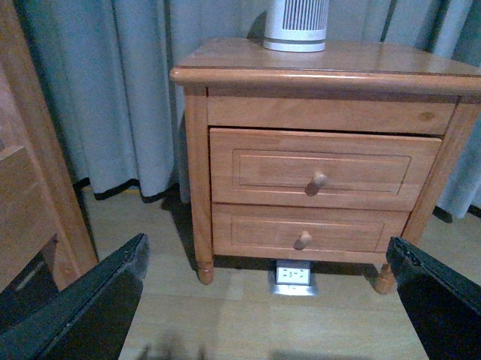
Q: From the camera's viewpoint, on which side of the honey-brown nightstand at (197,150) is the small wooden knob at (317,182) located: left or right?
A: right
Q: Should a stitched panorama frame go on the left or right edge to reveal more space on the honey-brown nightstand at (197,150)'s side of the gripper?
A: left
